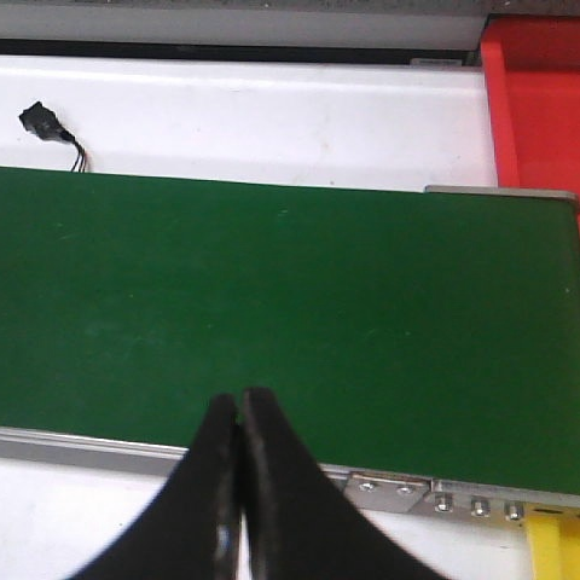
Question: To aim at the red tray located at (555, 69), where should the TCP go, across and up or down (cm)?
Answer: 22.7 to the right, 5.8 up

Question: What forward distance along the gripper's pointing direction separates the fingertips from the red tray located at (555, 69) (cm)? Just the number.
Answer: 36.6

